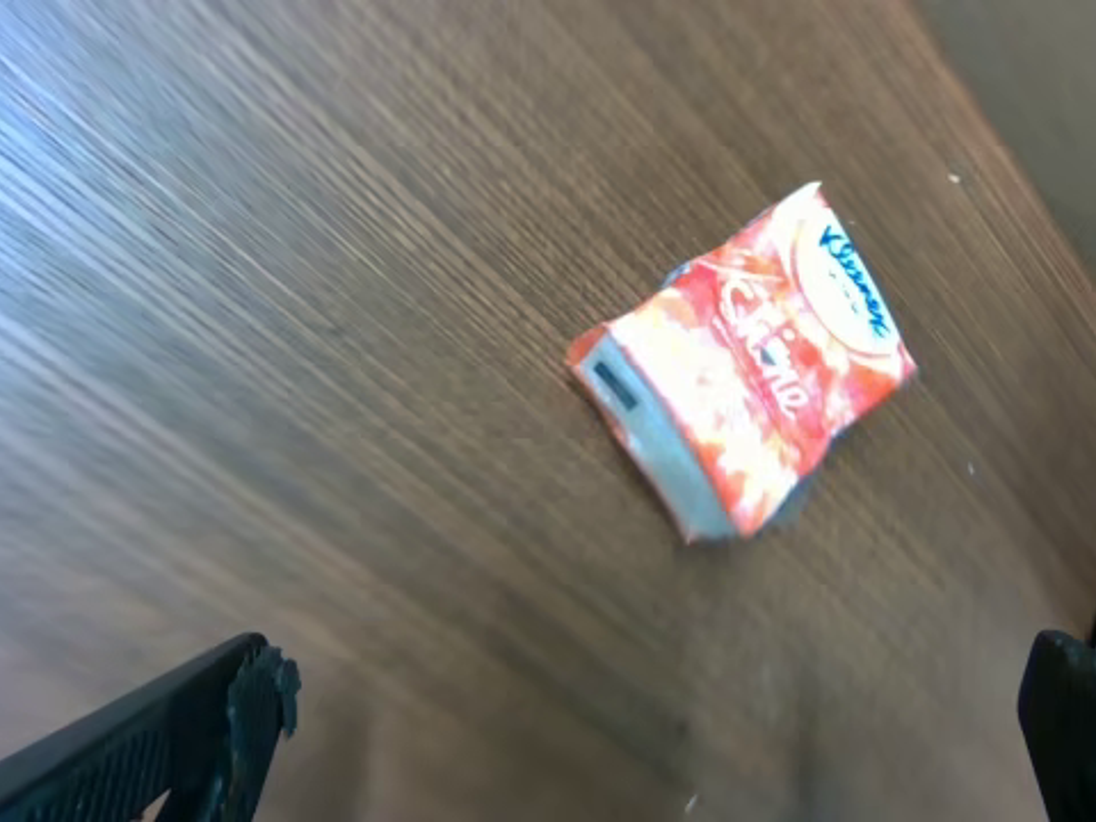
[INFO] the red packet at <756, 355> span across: 0.071 m
